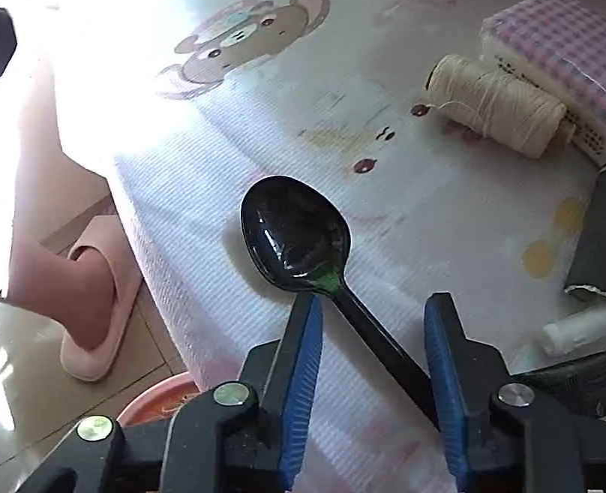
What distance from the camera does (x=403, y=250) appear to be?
0.14 meters

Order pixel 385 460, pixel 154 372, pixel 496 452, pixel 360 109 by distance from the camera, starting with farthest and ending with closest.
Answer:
pixel 154 372
pixel 360 109
pixel 385 460
pixel 496 452

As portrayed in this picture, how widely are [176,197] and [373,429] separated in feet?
0.34

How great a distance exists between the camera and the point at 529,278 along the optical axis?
0.13 metres

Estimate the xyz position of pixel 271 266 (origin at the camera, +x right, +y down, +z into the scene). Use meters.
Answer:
(-0.010, 0.006, 0.139)

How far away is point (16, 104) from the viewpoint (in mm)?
442

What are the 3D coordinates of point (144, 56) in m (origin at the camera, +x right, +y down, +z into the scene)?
(-0.081, -0.090, 0.205)

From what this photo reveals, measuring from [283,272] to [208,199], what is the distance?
0.141 ft

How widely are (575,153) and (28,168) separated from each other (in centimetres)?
59.8

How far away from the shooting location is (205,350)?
0.453 ft

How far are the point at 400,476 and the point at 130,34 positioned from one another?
235 mm

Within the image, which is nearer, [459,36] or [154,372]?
[459,36]

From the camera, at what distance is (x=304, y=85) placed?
0.18 meters

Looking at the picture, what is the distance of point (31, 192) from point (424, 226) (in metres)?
0.58

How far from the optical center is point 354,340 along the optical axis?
13.1 cm

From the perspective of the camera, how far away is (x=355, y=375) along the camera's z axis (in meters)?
0.13

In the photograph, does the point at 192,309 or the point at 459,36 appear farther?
the point at 459,36

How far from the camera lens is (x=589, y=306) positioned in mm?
121

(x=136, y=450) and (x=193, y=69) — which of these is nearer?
(x=136, y=450)

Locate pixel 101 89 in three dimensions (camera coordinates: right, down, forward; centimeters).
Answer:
(-10.0, -7.2, 20.0)

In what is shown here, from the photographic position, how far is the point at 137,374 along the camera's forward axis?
0.58 m

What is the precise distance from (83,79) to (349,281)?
0.17 metres

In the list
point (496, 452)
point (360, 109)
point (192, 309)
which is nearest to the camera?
point (496, 452)
